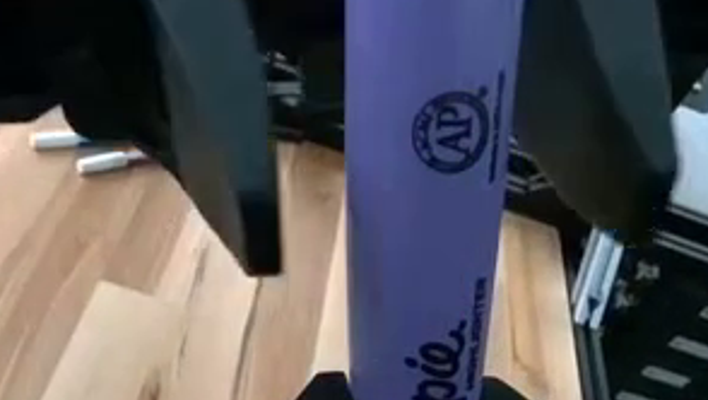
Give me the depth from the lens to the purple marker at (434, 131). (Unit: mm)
About 78 millimeters from the camera.
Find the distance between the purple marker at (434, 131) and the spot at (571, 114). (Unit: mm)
29 millimeters or so.
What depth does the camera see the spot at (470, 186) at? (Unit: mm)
Somewhere near 80 millimeters.
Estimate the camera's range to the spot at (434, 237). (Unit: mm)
Somewhere near 81 millimeters.
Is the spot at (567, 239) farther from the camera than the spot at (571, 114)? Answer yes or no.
yes
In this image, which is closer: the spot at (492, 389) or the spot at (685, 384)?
The spot at (492, 389) is nearer.
